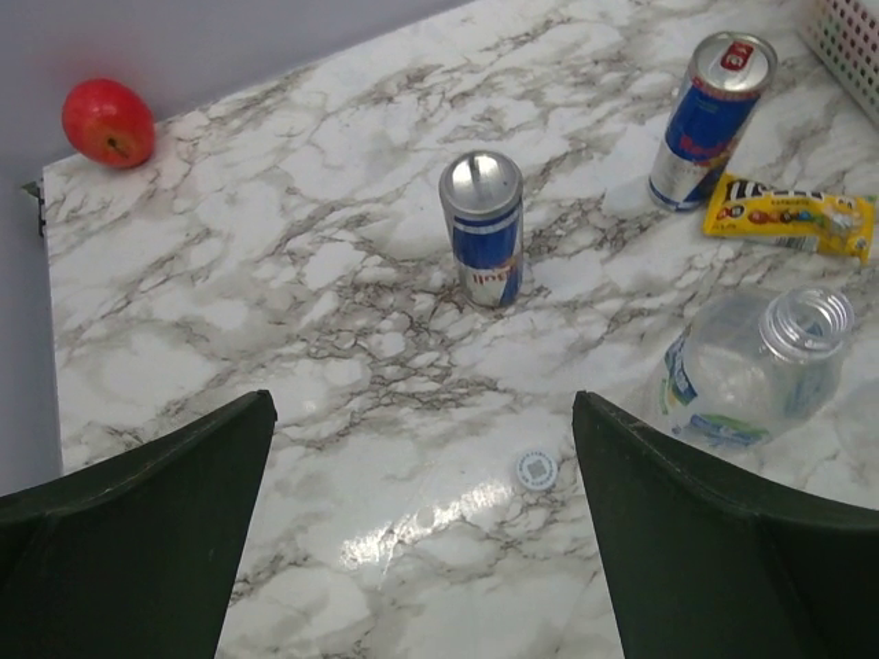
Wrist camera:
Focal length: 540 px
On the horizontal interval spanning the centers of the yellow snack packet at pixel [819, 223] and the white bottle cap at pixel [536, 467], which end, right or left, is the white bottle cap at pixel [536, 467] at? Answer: Left.
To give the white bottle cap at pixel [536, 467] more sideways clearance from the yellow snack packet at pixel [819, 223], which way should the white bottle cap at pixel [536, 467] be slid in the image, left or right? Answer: Left.
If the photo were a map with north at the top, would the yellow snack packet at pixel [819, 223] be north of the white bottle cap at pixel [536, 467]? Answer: Yes.
